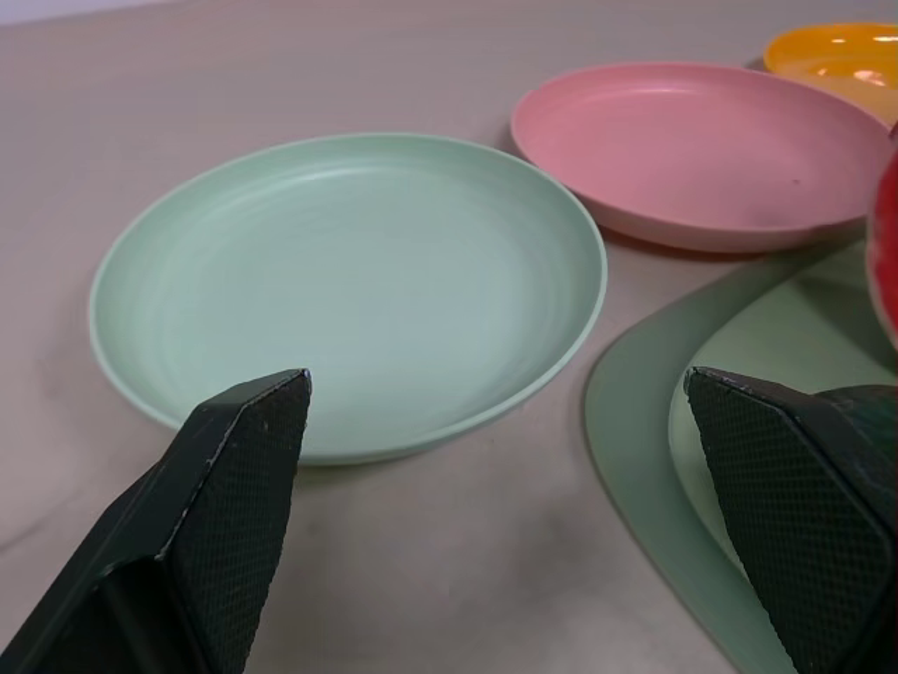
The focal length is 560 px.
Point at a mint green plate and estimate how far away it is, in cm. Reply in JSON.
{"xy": [351, 282], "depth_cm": 23.6}
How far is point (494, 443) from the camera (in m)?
0.181
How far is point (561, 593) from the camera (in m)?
0.147
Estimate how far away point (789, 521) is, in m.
0.072
